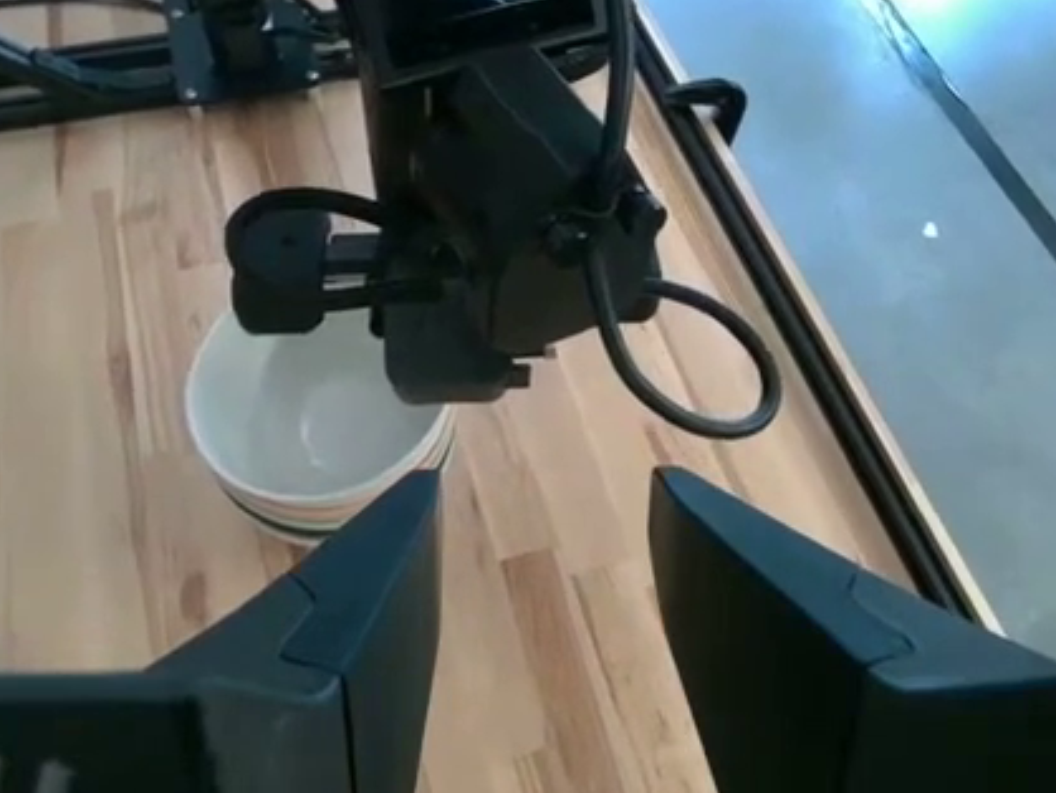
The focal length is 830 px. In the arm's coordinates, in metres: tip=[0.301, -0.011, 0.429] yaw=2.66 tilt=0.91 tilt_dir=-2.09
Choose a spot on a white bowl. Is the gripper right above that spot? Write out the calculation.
White bowl: at (314, 438)
Where the gripper would land: (457, 780)
Offset right in the picture ≈ -0.096 m
Offset up in the picture ≈ 0.191 m
Picture right, in the arm's axes = (cos(yaw), sin(yaw)) = (cos(2.66), sin(2.66)) = (-0.886, 0.463)
Picture up, in the arm's axes = (-sin(yaw), cos(yaw)) = (-0.463, -0.886)
Move = offset right · picture right + offset up · picture up = -0.096 · (-0.886, 0.463) + 0.191 · (-0.463, -0.886) = (-0.003, -0.214) m
Goal = tip + move = (0.301, -0.011) + (-0.003, -0.214) = (0.298, -0.225) m
Length of the move = √((-0.003)² + (-0.214)²) = 0.214 m
Lined up (within 0.02 m)? 0.214 ≥ 0.02, so no
